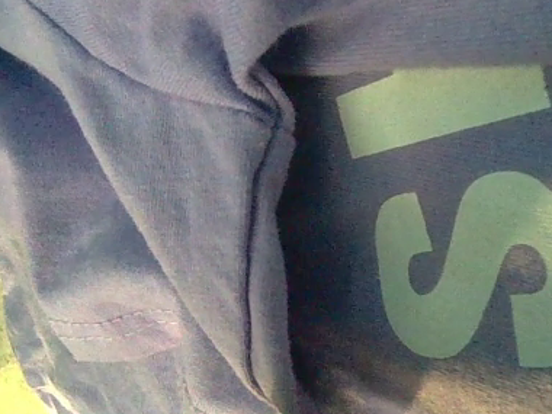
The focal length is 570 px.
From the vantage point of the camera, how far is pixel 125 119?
0.104 m

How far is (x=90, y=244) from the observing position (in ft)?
0.431

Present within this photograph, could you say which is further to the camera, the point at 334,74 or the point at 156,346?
the point at 156,346

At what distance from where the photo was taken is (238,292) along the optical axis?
9.7 cm

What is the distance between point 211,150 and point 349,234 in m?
0.027

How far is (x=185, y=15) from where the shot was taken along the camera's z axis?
3.53 inches

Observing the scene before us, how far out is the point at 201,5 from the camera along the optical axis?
0.088 m

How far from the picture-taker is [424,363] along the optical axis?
0.091m

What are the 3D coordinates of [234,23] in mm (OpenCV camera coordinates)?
(-6, -26, 82)

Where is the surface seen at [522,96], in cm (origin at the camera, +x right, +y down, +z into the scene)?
(3.0, -1.3, 6.9)

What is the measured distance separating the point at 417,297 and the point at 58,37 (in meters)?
0.082

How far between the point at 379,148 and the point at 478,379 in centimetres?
3.8

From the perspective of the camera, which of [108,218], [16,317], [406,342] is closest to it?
[406,342]

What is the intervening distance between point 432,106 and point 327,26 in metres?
0.019

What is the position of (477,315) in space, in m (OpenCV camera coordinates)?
(0.029, 0.016, 0.081)

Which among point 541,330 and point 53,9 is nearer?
point 541,330

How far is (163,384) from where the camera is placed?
0.514 feet

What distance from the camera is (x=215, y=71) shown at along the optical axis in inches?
3.48

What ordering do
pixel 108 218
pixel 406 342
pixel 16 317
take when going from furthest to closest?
pixel 16 317 > pixel 108 218 > pixel 406 342

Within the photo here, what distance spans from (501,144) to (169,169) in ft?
0.180

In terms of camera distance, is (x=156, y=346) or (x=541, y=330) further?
(x=156, y=346)

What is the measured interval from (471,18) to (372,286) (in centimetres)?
4.5

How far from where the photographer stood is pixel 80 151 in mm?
132
